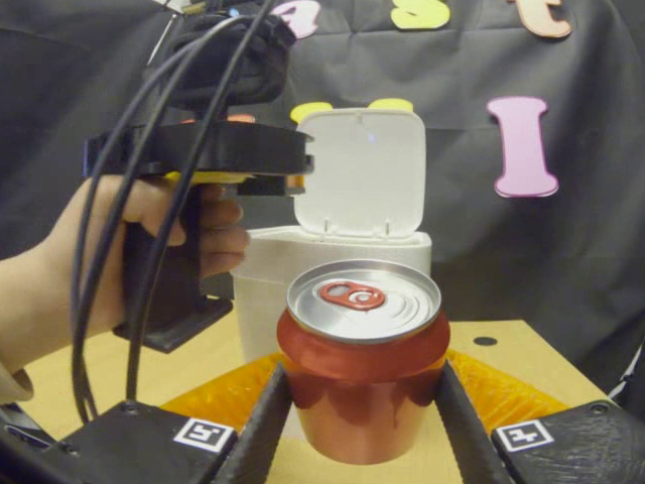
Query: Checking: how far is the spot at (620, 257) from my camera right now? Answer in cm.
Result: 57.6 cm
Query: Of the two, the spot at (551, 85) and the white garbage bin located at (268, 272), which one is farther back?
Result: The spot at (551, 85)
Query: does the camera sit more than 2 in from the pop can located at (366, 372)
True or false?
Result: True
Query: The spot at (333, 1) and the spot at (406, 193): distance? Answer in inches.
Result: 38.8 in
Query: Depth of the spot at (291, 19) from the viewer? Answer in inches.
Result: 34.9 in
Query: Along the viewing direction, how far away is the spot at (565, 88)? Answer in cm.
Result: 58.5 cm
